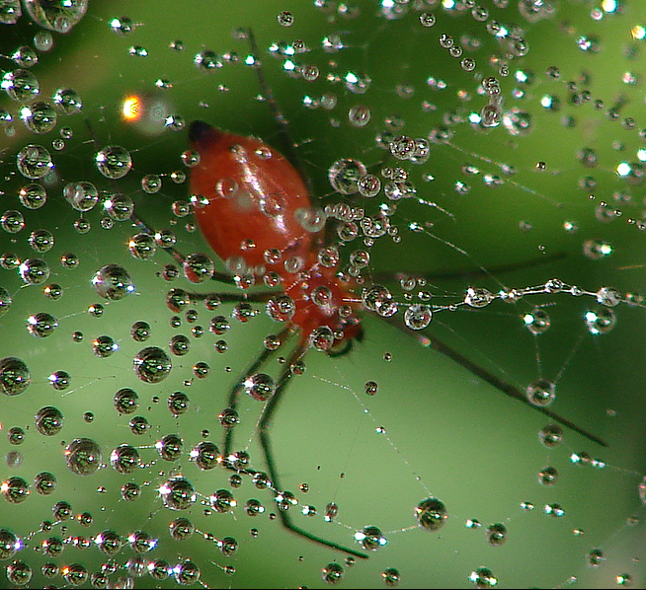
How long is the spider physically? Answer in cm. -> 1.1 cm
